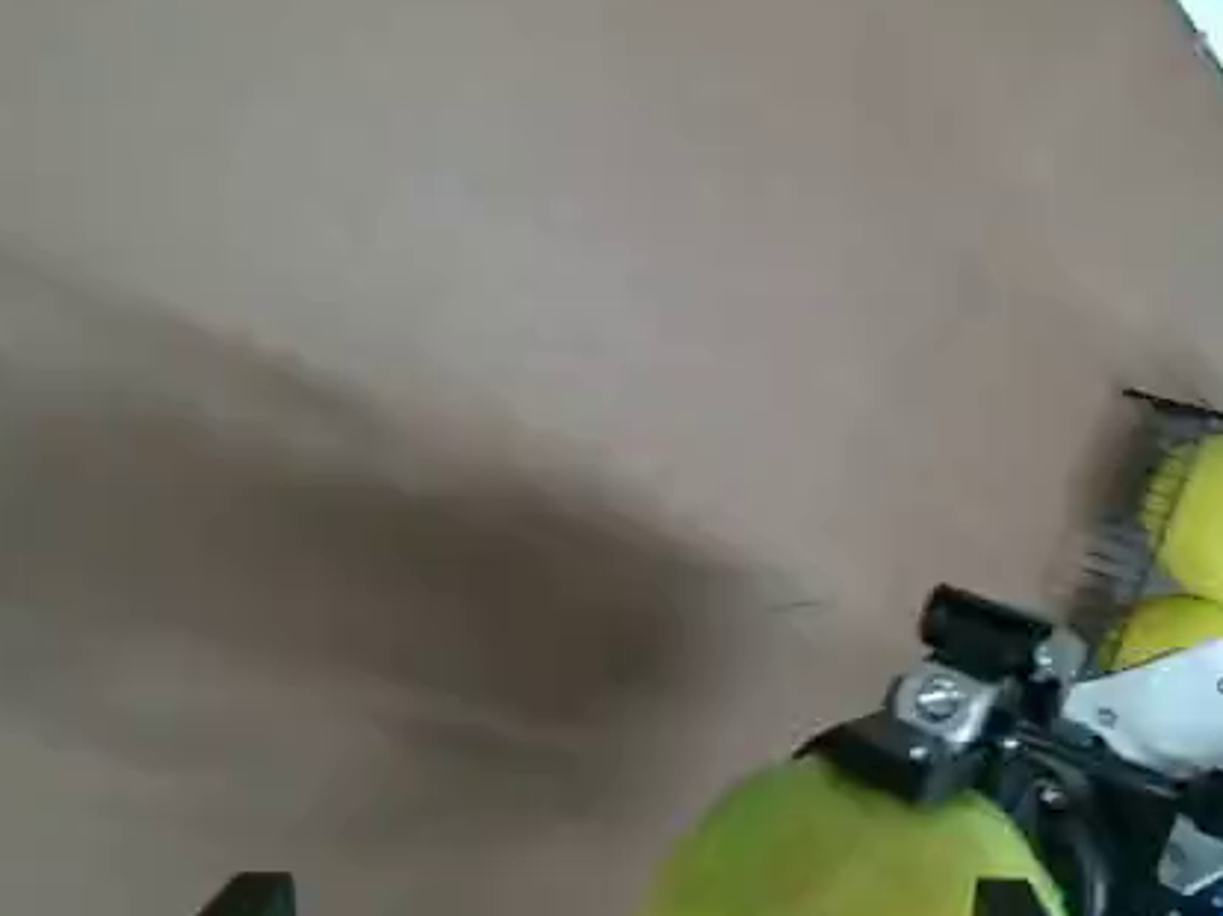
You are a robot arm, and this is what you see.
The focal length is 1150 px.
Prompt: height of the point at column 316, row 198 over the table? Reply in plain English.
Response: Its height is 0.0 cm.

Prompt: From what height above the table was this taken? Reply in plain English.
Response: It's 45.8 cm up.

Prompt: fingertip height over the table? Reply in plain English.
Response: The drop is 34.7 cm.

